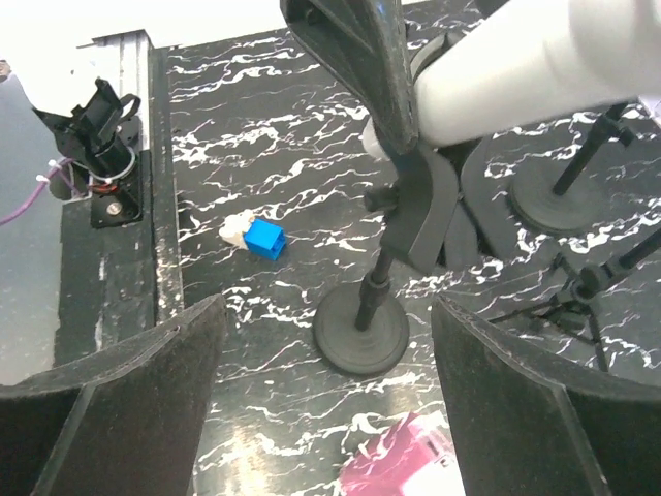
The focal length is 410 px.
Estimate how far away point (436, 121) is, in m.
0.16
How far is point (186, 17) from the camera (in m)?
0.72
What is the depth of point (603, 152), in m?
0.57
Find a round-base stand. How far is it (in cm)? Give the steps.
Position in the image: (370, 351)
Endpoints: (315, 313), (406, 348)
Size in the image = sqrt((406 - 315)**2 + (348 - 313)**2) = 97 px
True size ~ 11.0 cm
Distance from the camera = focal length * true size / size in the image = 410 * 11.0 / 97 = 46.5 cm
